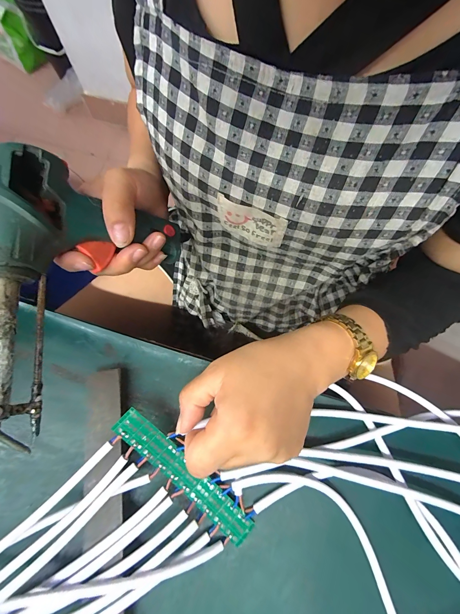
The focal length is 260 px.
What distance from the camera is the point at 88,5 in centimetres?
96.5

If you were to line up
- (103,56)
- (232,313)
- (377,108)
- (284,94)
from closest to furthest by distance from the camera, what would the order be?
(377,108) → (284,94) → (232,313) → (103,56)

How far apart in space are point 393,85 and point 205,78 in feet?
0.352

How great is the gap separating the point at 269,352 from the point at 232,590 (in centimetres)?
17.9

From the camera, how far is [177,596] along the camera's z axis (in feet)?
0.627

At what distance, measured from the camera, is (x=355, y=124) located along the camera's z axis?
0.479ft

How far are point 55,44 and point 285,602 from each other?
2.358 m

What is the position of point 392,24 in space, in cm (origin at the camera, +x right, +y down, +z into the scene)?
(8.2, -14.2, 13.1)

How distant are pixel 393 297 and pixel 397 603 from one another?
0.767 ft

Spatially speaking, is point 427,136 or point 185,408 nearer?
point 427,136

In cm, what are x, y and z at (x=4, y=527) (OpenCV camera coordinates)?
(-17.3, 16.9, 20.0)

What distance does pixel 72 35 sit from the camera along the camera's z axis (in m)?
1.131

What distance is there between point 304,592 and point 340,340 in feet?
0.621

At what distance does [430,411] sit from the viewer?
0.231 meters

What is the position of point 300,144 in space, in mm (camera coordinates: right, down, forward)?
(45, -104, 167)

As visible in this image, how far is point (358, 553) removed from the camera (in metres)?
0.198

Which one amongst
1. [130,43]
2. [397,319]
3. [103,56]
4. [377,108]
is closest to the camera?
[377,108]

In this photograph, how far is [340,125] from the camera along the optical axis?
15.0 cm

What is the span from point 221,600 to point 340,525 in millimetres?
103

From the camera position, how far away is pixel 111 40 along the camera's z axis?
1.050m

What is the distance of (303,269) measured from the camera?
0.857 feet

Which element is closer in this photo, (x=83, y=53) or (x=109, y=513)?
(x=109, y=513)

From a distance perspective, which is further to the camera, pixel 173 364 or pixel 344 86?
pixel 173 364
